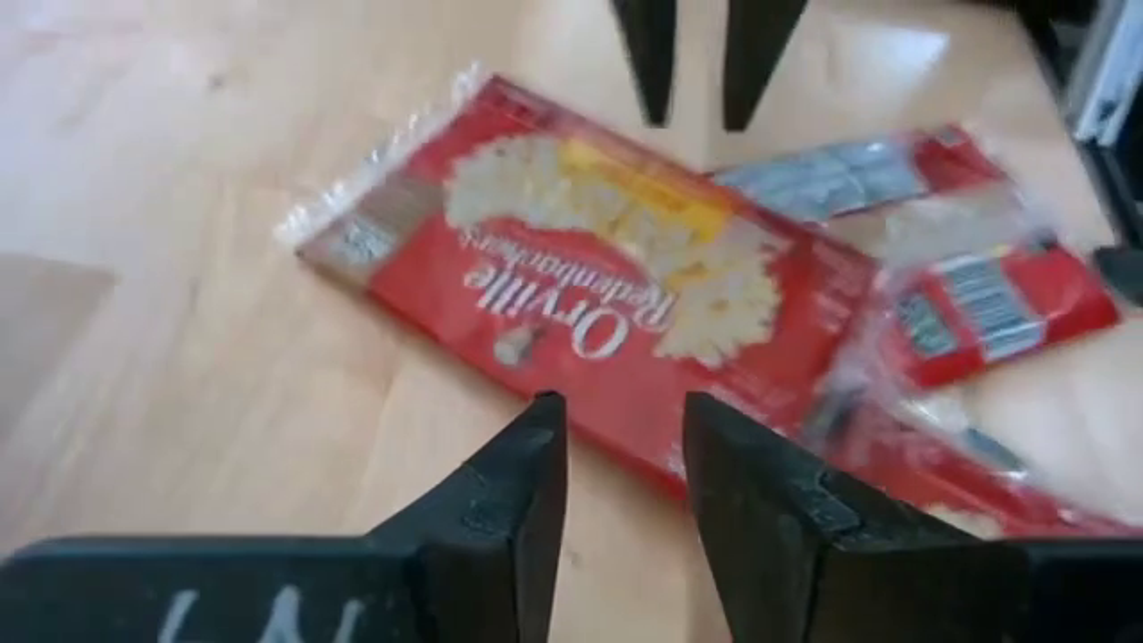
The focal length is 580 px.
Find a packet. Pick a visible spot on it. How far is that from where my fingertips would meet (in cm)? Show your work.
Where the fingertips would meet: pixel (629, 428), depth ~ 11.0 cm
Packet: pixel (625, 292), depth ~ 18.3 cm
Forward = object depth - fingertip depth = 18.3 - 11.0 = 7.3 cm
Right of the fingertips ~ 0.6 cm
Down from the fingertips ~ -3.0 cm
Total distance = sqrt(forward**2 + right**2 + down**2) = sqrt(7.3**2 + 0.6**2 + (-3.0)**2) = 7.9 cm
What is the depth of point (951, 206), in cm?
22.3
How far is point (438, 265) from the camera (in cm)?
18.9
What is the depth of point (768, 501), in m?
0.070
